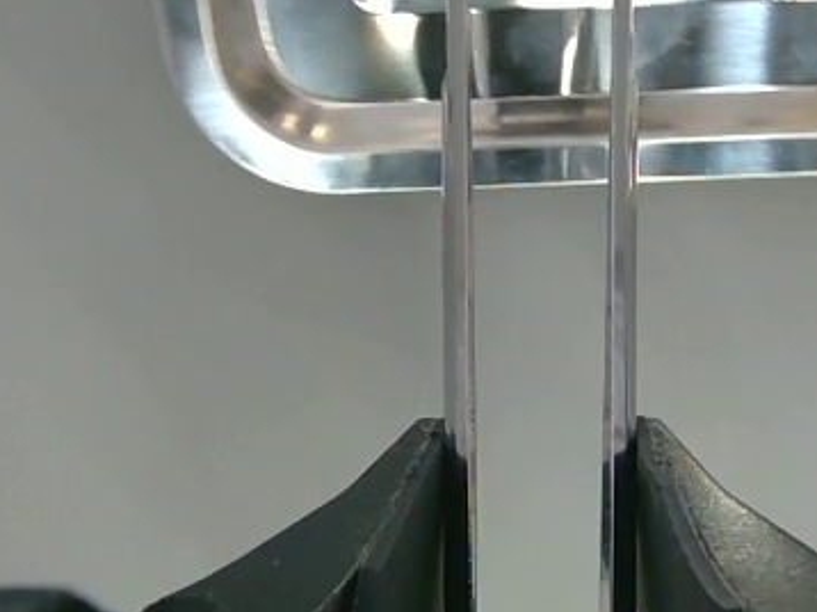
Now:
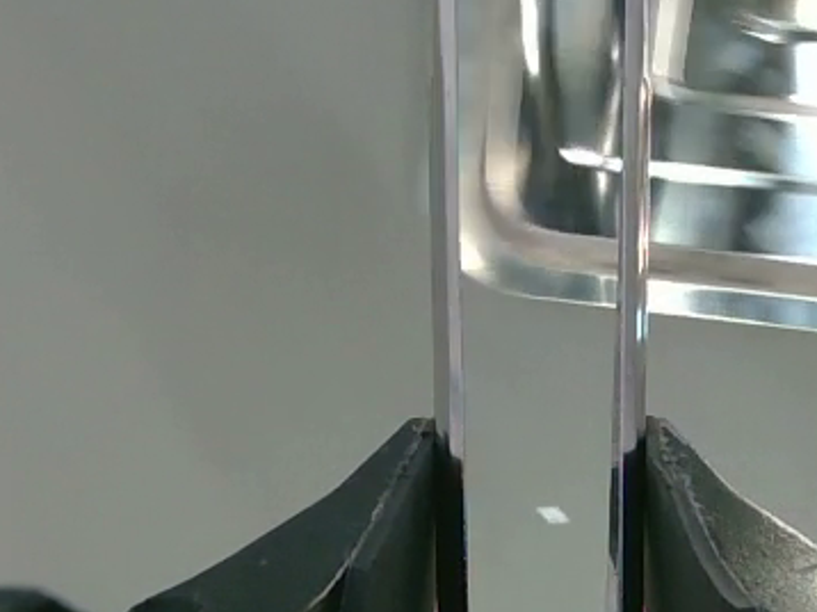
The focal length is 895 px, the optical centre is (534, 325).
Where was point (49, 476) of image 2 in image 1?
out of view
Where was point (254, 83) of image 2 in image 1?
out of view
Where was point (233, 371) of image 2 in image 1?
[5, 343]
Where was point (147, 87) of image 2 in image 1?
out of view
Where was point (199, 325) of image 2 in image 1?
out of view
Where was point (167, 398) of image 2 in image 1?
out of view
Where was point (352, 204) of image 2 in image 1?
[91, 111]
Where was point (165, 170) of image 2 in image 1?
out of view
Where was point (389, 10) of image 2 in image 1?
out of view
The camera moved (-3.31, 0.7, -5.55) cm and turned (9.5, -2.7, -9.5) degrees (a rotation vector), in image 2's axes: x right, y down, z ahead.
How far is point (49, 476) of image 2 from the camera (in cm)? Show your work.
Match in image 1: out of view, so can't triangulate
Depth ~ 31.5 cm
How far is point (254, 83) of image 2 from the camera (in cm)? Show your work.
Match in image 1: out of view, so can't triangulate
Depth ~ 27.8 cm
